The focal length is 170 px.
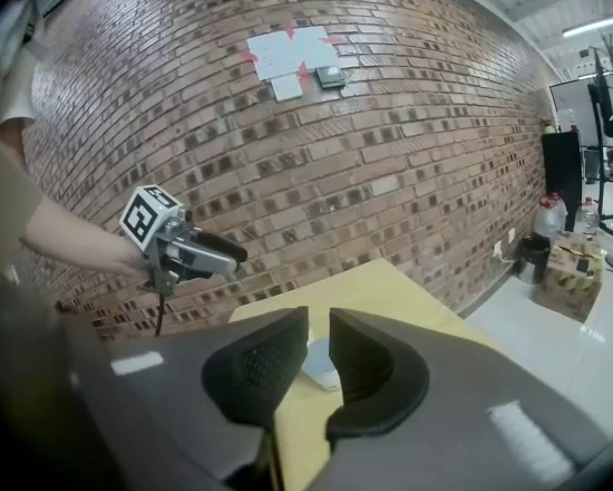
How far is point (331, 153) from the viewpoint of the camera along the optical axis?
1.658 ft

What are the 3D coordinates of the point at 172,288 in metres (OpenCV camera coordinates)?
(-0.228, 0.078, 0.249)

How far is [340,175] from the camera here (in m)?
0.530

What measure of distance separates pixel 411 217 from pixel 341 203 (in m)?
0.306

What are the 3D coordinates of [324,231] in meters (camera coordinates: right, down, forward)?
(0.064, -0.049, 0.586)

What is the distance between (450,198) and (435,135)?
287 mm

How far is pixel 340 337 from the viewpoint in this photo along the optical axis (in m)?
0.101

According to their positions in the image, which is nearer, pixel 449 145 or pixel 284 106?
pixel 284 106

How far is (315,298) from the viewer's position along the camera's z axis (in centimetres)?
54.8

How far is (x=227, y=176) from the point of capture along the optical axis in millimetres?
503

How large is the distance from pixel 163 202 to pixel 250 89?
49.8 centimetres

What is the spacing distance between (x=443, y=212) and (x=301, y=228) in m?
0.626

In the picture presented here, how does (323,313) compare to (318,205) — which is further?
(318,205)

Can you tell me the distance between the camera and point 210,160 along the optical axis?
480 millimetres

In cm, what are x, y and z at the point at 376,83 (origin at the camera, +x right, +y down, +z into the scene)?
(25.0, -59.4, 42.5)

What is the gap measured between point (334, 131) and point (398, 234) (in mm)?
459

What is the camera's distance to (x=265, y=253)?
0.594m

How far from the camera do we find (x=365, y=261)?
0.636m

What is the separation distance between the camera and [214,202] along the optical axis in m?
0.525

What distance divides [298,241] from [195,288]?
455 millimetres
